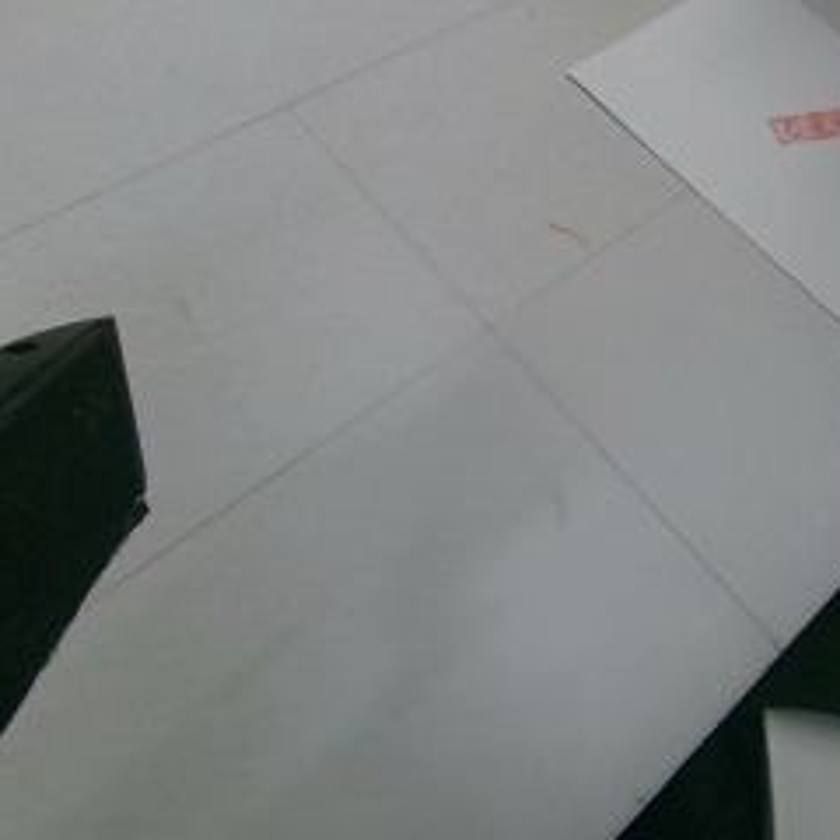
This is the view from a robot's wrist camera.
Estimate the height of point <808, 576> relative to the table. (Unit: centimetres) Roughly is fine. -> around 0 cm
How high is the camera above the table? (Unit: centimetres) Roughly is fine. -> around 17 cm
